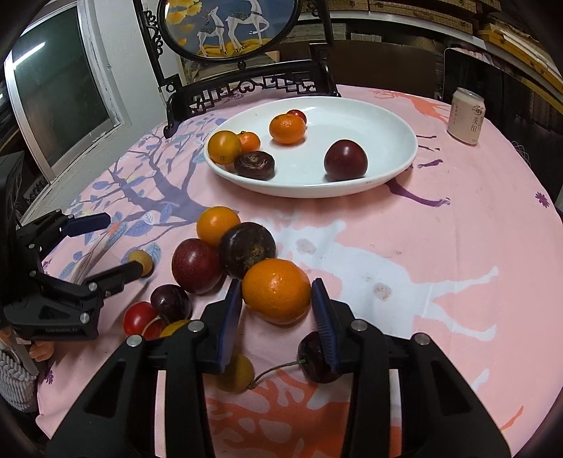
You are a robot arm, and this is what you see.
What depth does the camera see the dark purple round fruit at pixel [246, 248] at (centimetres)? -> Around 13.8 centimetres.
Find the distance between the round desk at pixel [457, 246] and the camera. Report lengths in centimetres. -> Around 13.5 centimetres.
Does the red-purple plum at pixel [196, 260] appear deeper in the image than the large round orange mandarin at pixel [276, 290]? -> Yes.
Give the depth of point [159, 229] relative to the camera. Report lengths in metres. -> Around 0.205 metres.
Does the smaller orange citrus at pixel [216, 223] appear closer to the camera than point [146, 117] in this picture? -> Yes.
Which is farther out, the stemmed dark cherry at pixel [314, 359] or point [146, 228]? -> Point [146, 228].
